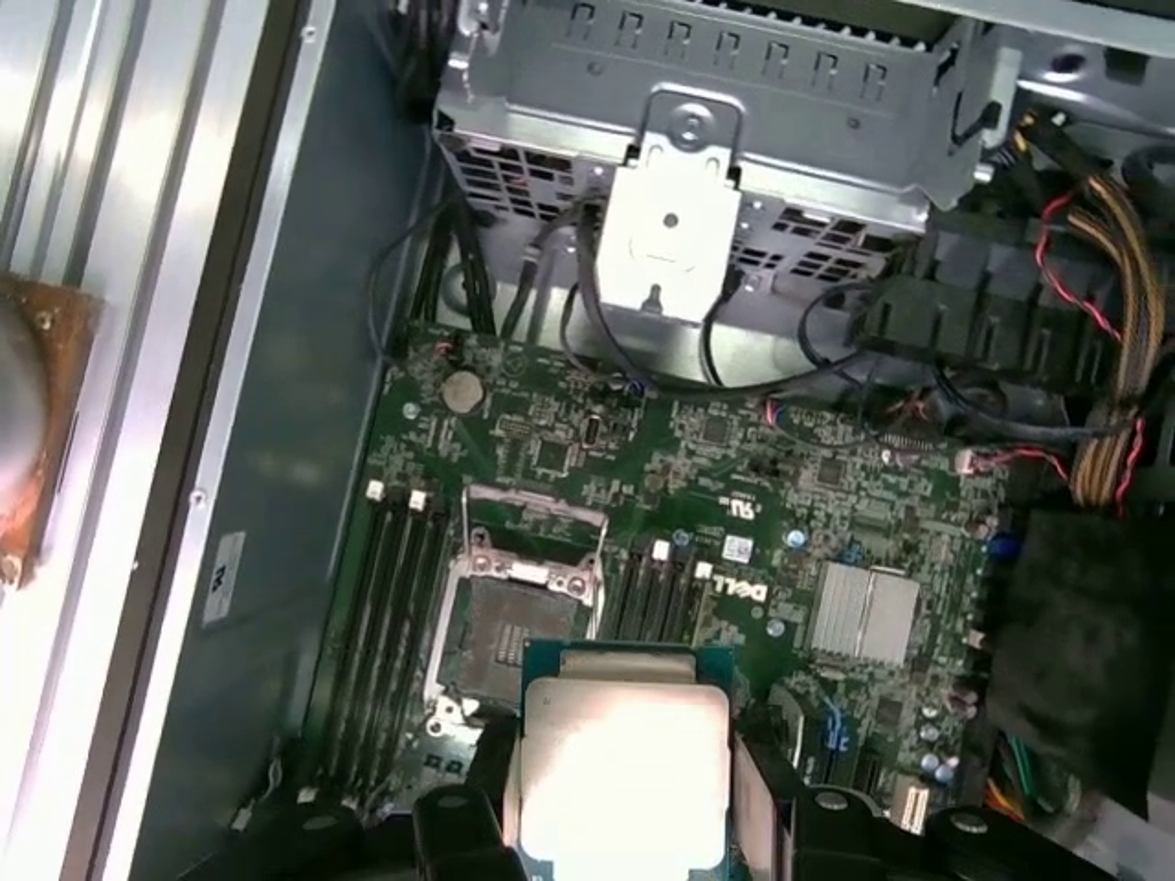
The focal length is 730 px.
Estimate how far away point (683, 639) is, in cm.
34.7
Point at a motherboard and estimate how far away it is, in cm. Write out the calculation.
Position in the image: (540, 500)
Endpoints: (343, 555), (953, 681)
Span in the image = sqrt((953 - 343)^2 + (681 - 555)^2) = 623 px
Physical span: about 30.1 cm
Distance = focal length * physical span / span in the image = 730 * 30.1 / 623 = 35.3 cm
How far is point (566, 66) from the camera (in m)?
0.277
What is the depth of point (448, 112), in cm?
28.0
